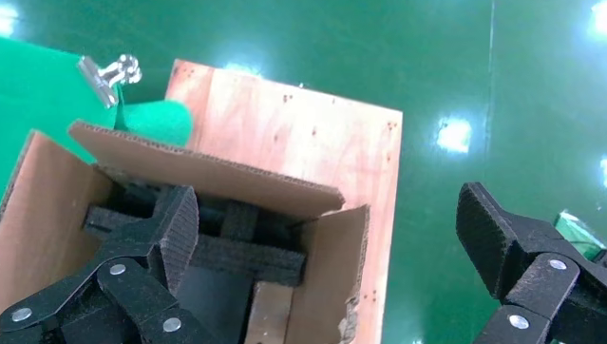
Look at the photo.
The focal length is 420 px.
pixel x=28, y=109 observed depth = 49.8 centimeters
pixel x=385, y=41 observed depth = 59.9 centimeters
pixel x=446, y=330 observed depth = 56.2 centimeters
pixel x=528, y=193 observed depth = 61.2 centimeters
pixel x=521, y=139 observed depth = 62.1 centimeters
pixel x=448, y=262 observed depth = 57.6 centimeters
